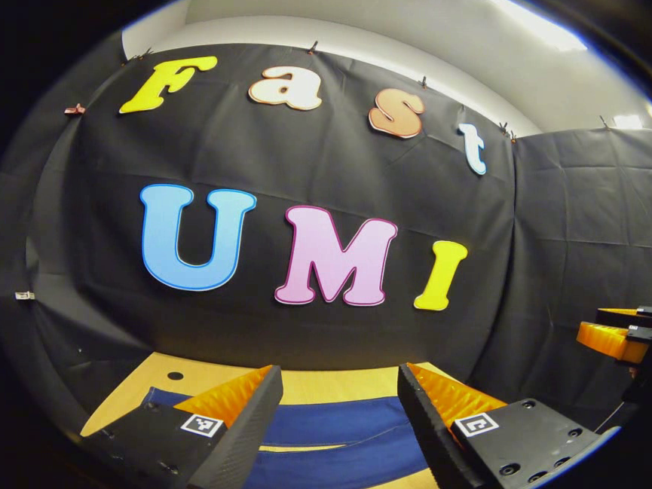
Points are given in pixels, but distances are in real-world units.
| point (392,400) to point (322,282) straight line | 0.464 m. |
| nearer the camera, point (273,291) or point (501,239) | Point (273,291). |
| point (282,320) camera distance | 0.649 m. |
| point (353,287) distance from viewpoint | 0.676 m. |
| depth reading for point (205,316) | 0.595 m. |
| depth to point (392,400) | 0.554 m. |
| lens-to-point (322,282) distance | 0.652 m. |
